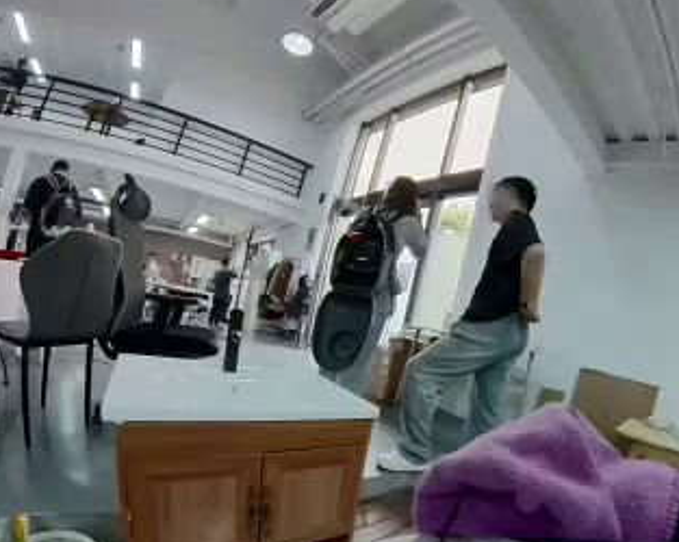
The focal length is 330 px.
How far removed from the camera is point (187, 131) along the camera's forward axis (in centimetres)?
597.0

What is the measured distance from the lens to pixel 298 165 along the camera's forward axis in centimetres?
694.6

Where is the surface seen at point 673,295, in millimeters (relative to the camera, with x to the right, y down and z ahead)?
(2283, -5, 1577)

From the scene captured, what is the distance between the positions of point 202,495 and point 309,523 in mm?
302

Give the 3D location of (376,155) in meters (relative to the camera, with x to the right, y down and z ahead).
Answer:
(0.578, -2.051, 5.973)

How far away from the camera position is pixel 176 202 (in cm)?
606.1

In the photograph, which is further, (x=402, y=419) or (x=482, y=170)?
(x=482, y=170)

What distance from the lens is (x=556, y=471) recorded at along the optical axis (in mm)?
69

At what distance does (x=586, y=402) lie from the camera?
6.024 ft

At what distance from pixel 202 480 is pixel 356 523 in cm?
77.8

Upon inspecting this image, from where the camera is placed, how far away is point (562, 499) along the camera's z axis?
60 millimetres

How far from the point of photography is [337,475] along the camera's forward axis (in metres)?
0.75

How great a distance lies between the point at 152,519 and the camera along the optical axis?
1.745ft

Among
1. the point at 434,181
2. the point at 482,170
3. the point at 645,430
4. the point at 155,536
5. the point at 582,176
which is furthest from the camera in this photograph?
the point at 434,181

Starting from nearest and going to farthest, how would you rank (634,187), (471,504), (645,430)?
1. (471,504)
2. (645,430)
3. (634,187)

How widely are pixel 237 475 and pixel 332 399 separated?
31.3 cm

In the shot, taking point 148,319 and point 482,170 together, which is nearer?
point 148,319

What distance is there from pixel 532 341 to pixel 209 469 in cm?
261.5

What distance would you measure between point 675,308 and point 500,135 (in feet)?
8.52

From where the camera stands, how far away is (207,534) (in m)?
0.58

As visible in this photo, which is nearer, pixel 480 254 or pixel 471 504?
pixel 471 504

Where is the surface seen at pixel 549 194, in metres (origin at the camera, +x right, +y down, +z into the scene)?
(1.835, -0.817, 2.682)

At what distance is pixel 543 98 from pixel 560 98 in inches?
4.60
